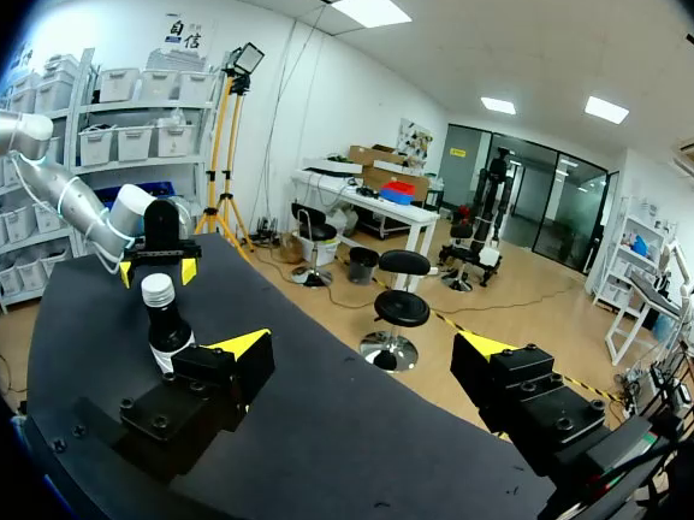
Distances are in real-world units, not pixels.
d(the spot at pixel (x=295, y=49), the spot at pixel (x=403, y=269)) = 2354 millimetres.
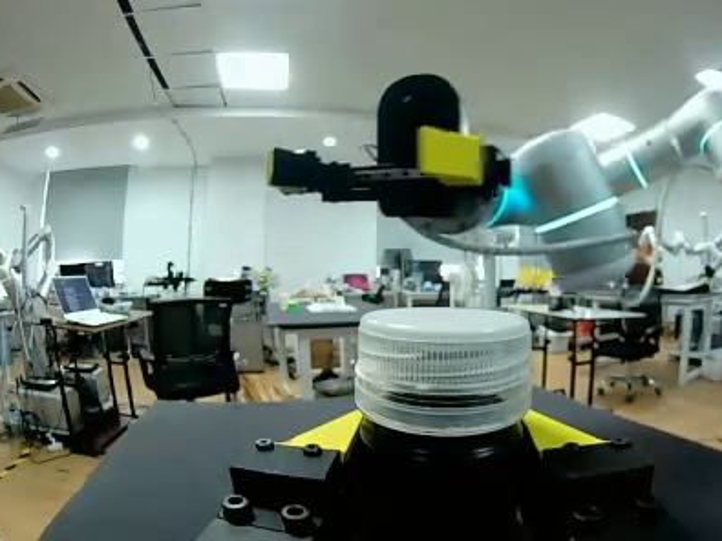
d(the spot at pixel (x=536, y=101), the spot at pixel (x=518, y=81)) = 321 millimetres.
